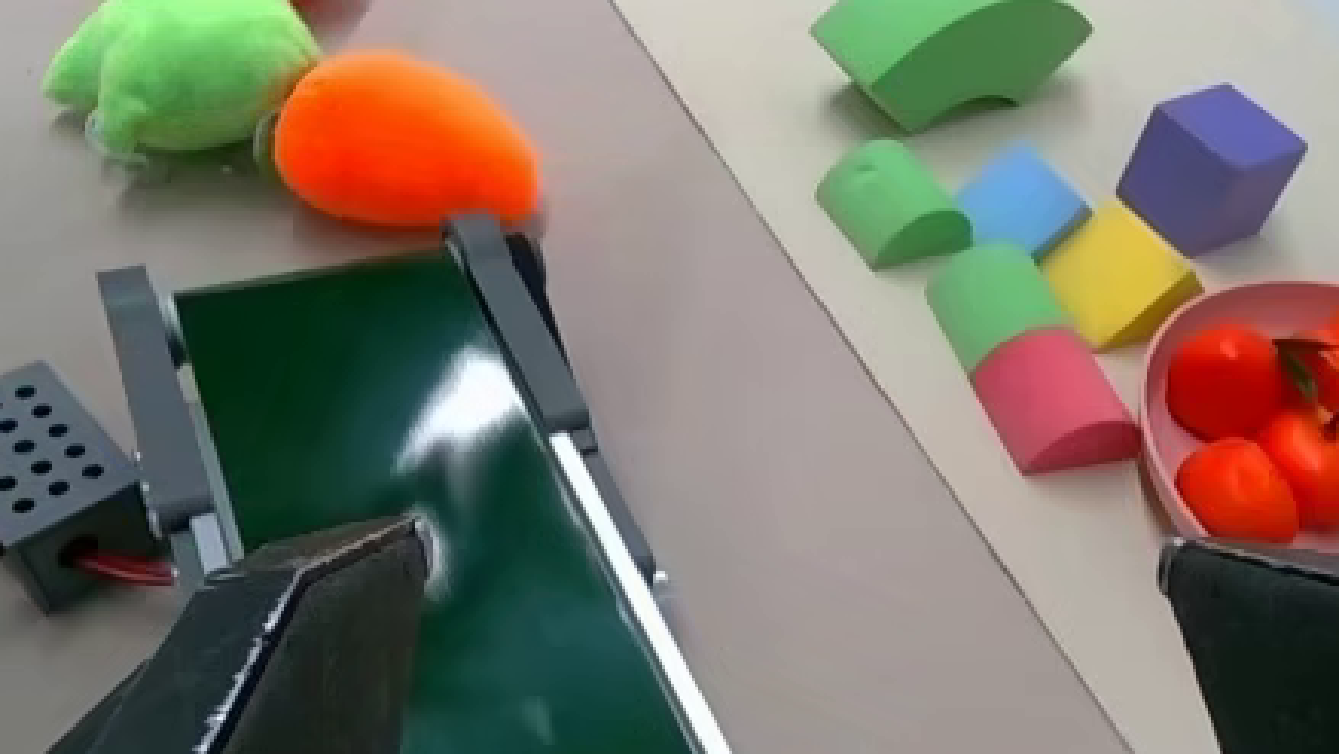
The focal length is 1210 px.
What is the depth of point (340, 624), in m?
0.08
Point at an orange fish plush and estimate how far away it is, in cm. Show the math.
Position in the image: (382, 141)
Opposite edges: (272, 140), (526, 140)
Size in the image = 526 - 272 = 254 px
True size ≈ 9.3 cm
Depth = focal length · true size / size in the image = 1210 · 9.3 / 254 = 44.3 cm
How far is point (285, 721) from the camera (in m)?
0.07
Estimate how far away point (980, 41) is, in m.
0.53
